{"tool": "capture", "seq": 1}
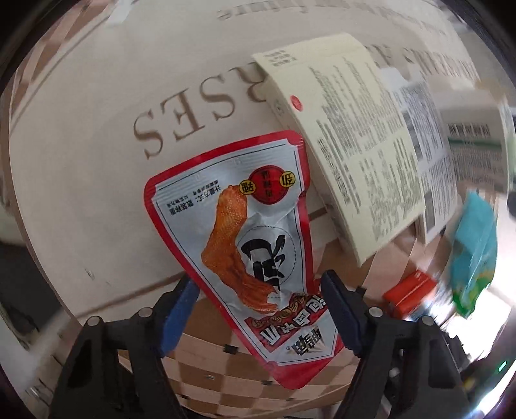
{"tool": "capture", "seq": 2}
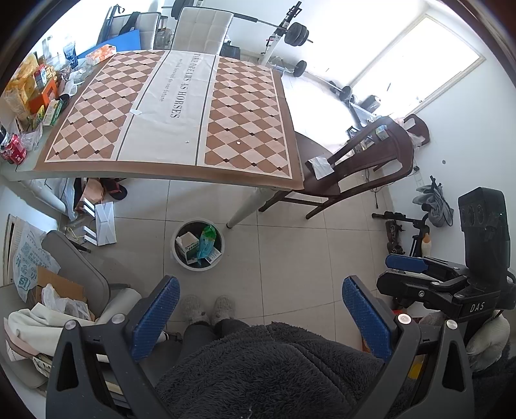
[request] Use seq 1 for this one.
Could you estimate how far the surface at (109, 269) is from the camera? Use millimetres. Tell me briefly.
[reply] Depth: 192 mm.
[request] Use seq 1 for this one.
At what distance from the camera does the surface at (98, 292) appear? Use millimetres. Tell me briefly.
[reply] 199 mm, roughly.
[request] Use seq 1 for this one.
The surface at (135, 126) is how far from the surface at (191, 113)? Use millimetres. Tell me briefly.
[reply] About 61 mm apart.
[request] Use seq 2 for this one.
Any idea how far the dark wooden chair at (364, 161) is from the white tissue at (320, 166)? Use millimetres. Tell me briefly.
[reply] Straight line: 279 mm.
